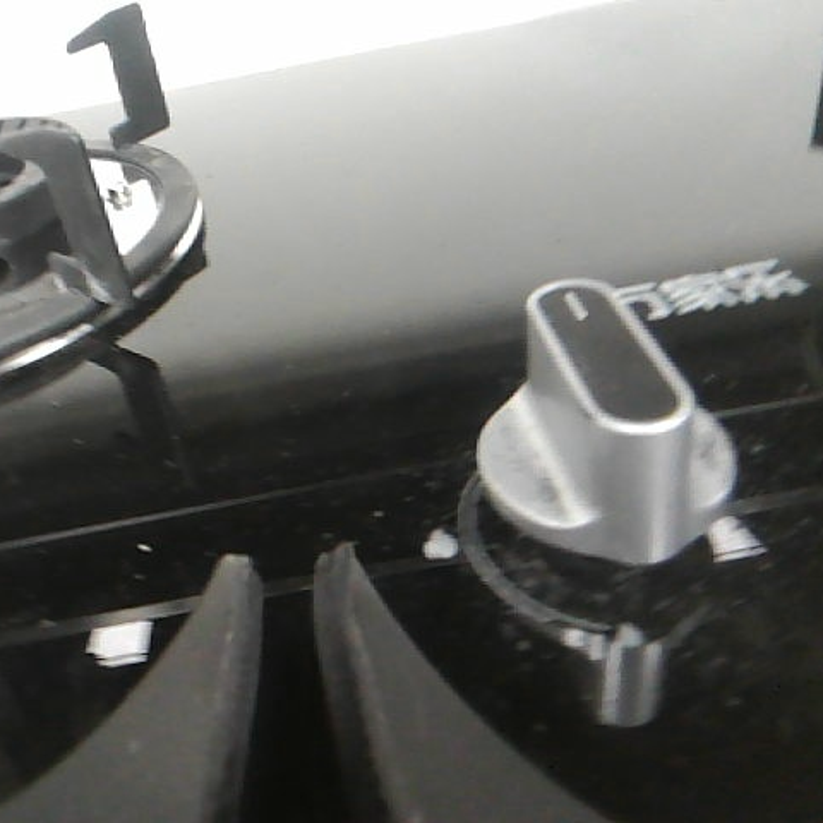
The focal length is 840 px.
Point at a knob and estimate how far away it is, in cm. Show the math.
Location: (604, 462)
Opposite edges: (575, 551), (651, 334)
Size in pixels = sqrt((651 - 575)^2 + (551 - 334)^2) = 230 px
Real size ≈ 3.8 cm
Depth = focal length * real size / size in pixels = 840 * 3.8 / 230 = 13.9 cm
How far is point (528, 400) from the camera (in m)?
0.16
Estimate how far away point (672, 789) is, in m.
0.12
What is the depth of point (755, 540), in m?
0.15
